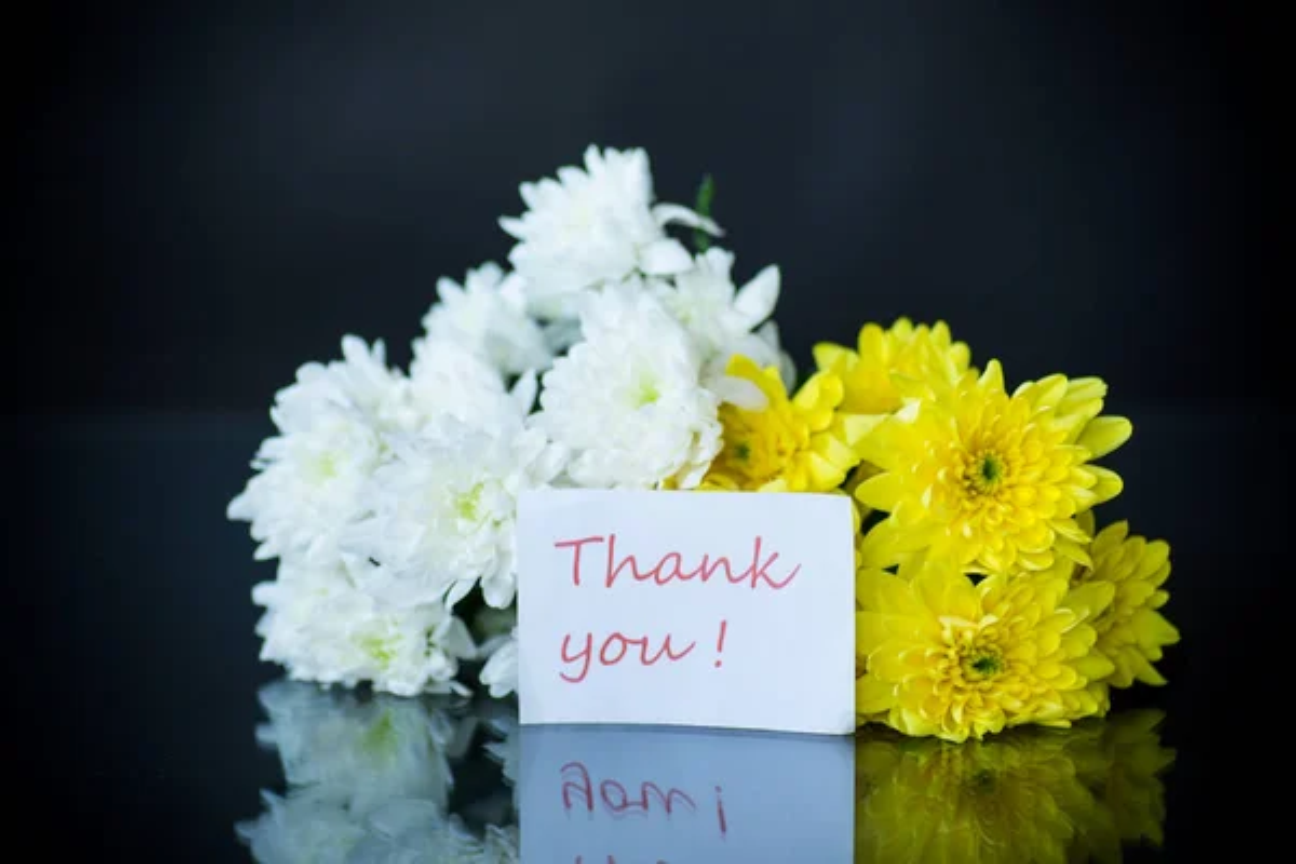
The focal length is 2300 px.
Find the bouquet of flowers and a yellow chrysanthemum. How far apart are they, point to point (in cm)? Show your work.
Bouquet of flowers: pixel (696, 420), depth ~ 60.5 cm
Yellow chrysanthemum: pixel (990, 474), depth ~ 57.8 cm
Offset in the image plane ~ 7.5 cm
Depth offset = 60.5 - 57.8 = 2.7 cm
Total distance = sqrt(offset in the image plane**2 + depth offset**2) = sqrt(7.5**2 + 2.7**2) = 8.0 cm
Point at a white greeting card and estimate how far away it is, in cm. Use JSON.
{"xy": [687, 608], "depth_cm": 59.4}
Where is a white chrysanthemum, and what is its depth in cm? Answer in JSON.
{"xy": [322, 454], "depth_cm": 64.5}
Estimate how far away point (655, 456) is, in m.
0.607
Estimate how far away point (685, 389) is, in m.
0.604
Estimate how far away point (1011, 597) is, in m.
0.575
